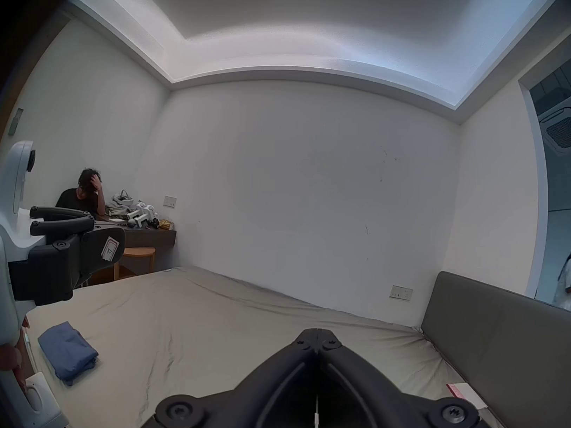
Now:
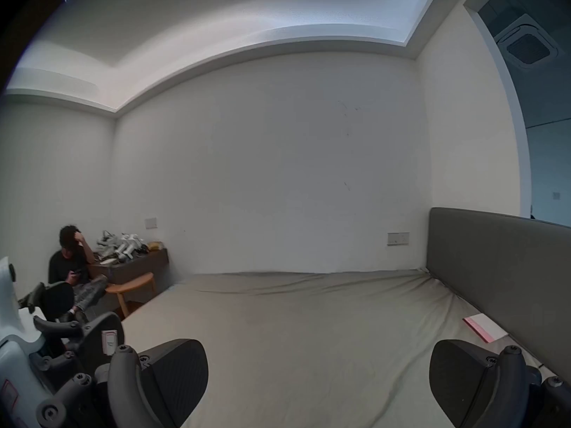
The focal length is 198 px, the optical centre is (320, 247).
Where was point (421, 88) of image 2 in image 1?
[460, 155]
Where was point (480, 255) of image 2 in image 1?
[477, 326]
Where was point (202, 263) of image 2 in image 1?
[205, 258]
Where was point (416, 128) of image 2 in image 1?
[445, 191]
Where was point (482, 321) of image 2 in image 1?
[465, 390]
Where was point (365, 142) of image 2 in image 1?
[396, 193]
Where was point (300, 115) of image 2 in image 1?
[343, 150]
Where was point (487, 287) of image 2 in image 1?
[477, 358]
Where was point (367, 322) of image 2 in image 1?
hidden
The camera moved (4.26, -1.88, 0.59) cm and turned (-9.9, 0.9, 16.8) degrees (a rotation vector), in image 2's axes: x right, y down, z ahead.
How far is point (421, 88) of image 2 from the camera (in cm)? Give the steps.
Same point in image 1: (460, 155)
Lens distortion: too large to triangulate
Estimated depth ~ 116.0 cm
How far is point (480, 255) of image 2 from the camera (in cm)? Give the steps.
Same point in image 1: (477, 326)
Lens distortion: too large to triangulate
Estimated depth ~ 81.4 cm
